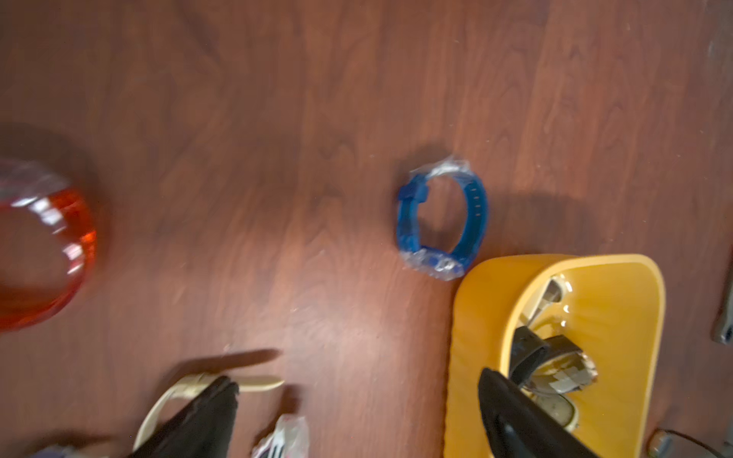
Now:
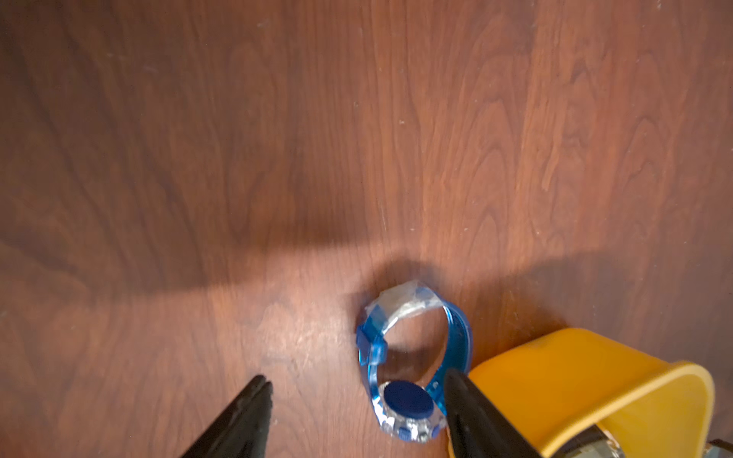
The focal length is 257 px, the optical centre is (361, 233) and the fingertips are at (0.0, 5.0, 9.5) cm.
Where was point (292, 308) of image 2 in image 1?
[356, 153]
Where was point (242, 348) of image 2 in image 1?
[314, 173]
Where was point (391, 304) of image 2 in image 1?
[432, 165]
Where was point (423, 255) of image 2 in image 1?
[456, 150]
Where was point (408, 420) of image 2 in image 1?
[436, 254]
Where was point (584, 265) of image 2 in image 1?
[569, 209]
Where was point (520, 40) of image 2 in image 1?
[539, 15]
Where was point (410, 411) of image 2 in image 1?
[438, 251]
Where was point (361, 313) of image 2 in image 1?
[404, 178]
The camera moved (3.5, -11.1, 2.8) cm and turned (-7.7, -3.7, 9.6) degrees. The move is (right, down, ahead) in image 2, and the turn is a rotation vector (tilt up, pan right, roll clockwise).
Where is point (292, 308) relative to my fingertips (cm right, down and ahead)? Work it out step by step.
Match in image 1: (356, 153)
Lens distortion: small
Corrected for the turn = (356, 153) rotated by (7.7, 3.7, -9.6) degrees = (356, 114)
Parallax in y = 114 - 308 = -194 px
Pixels from centre = 114 - 233 = -119 px
Depth = (focal length * move down - pixels from centre * move ahead) / parallax = (257 * (-11.1) - (-119) * 2.8) / (-194) = (-2852.7 - (-333.2)) / (-194) = -2519.5 / (-194) = 13.0 cm
Right of the camera: about -3.5 cm
Down from the camera: about 3.5 cm
Offset = (right, down, depth) - fingertips = (-3.5, 3.5, 13.0) - (0.0, 5.0, 9.5) = (-3.5, -1.5, 3.5) cm
Would the fingertips close on that exact spot? no
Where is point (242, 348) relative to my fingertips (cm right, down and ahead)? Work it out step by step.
Match in image 1: (314, 173)
Lens distortion: small
Corrected for the turn = (314, 173) rotated by (7.7, 3.7, -9.6) degrees = (317, 144)
Parallax in y = 144 - 348 = -204 px
Pixels from centre = 144 - 233 = -89 px
Depth = (focal length * move down - pixels from centre * move ahead) / parallax = (257 * (-11.1) - (-89) * 2.8) / (-204) = (-2852.7 - (-249.2)) / (-204) = -2603.5 / (-204) = 12.8 cm
Right of the camera: about -5.9 cm
Down from the camera: about 5.3 cm
Offset = (right, down, depth) - fingertips = (-5.9, 5.3, 12.8) - (0.0, 5.0, 9.5) = (-5.9, 0.3, 3.3) cm
Would the fingertips close on that exact spot? no
